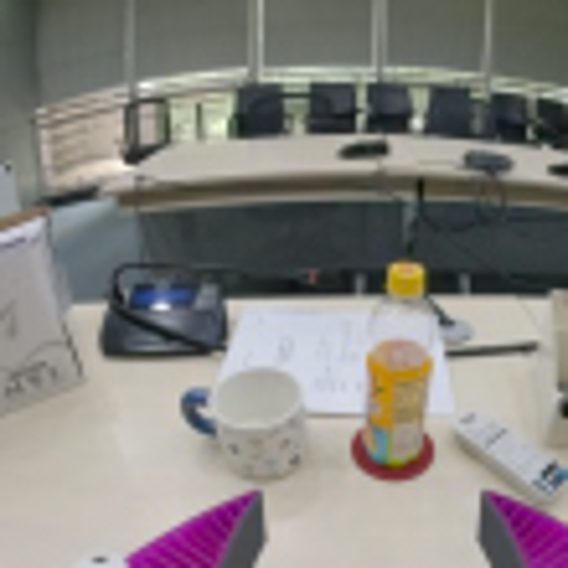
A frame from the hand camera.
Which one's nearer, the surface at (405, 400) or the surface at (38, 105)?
the surface at (405, 400)
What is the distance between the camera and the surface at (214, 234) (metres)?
2.09m
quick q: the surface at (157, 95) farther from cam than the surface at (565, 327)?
yes
